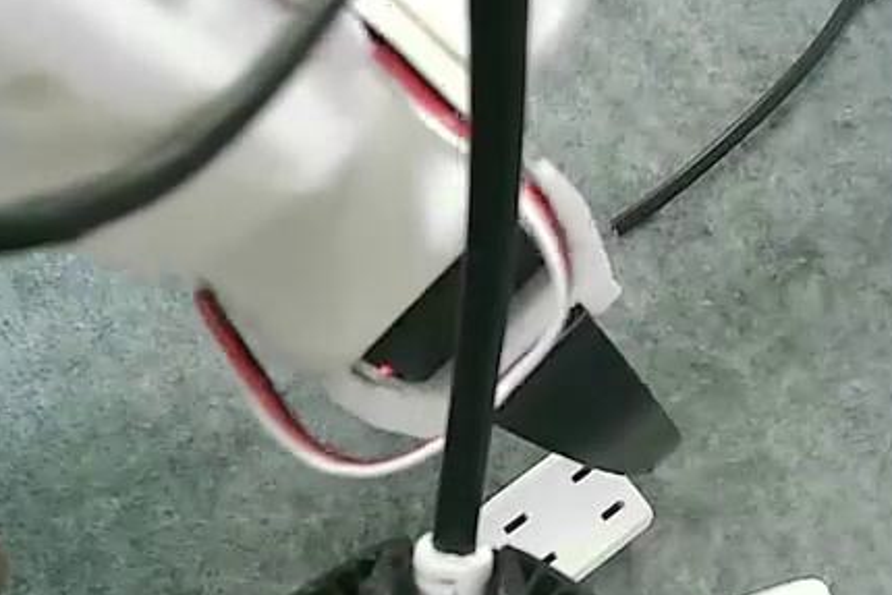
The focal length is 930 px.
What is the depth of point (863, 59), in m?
0.308
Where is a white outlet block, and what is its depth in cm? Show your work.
Pixel: (567, 513)
Opposite edges: (504, 489), (629, 540)
Span in the image = √((629 - 504)² + (540 - 489)²) = 135 px
Actual span ≈ 3.4 cm
Distance from the camera = focal length · actual span / span in the image = 930 · 3.4 / 135 = 23.4 cm
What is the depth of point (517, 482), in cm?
23.6
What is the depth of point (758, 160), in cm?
29.3
